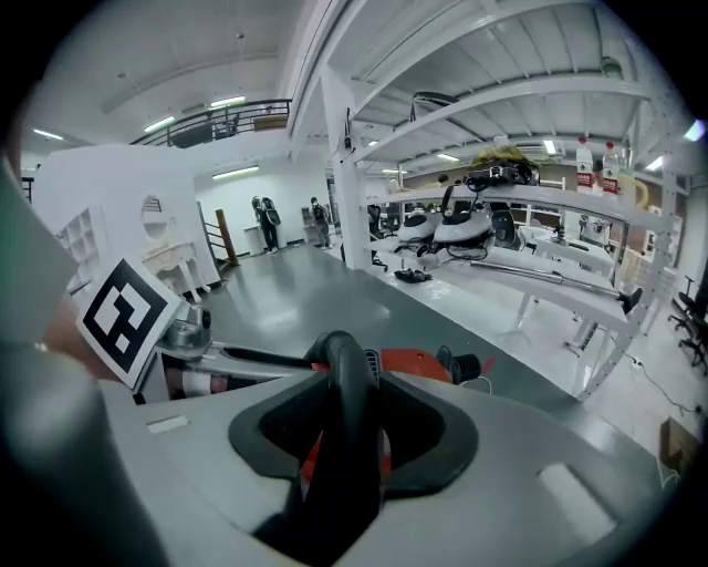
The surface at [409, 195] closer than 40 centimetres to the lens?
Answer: no
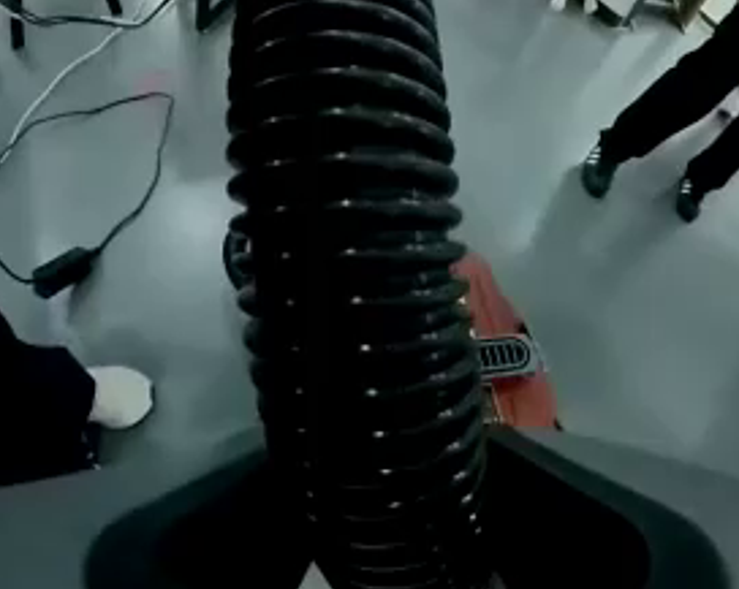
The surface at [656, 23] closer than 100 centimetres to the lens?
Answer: no
